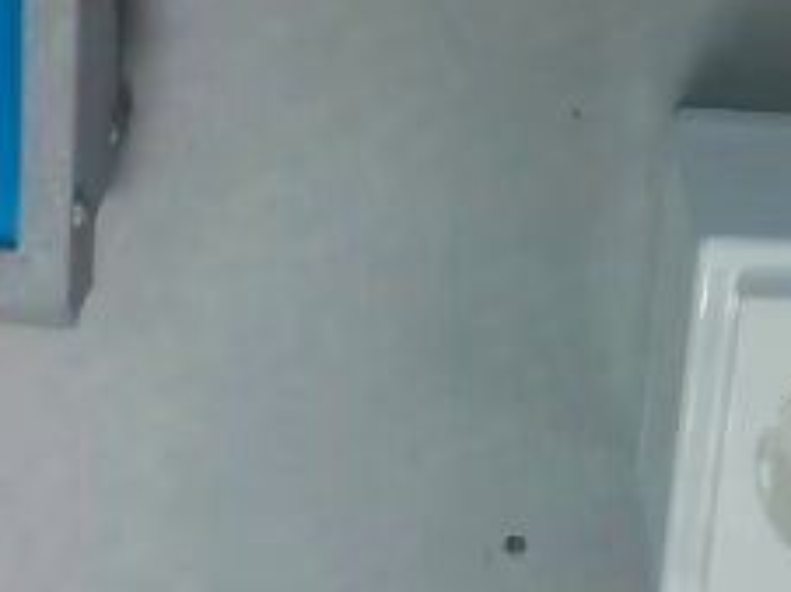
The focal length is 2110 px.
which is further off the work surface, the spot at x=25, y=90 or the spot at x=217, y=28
The spot at x=25, y=90.
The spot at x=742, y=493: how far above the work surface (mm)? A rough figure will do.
51 millimeters.
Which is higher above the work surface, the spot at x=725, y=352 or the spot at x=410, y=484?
The spot at x=725, y=352.
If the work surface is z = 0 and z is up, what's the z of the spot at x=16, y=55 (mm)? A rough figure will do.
39 millimeters.
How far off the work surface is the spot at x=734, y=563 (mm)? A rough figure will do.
51 millimeters.
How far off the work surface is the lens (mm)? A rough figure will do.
304 millimeters.
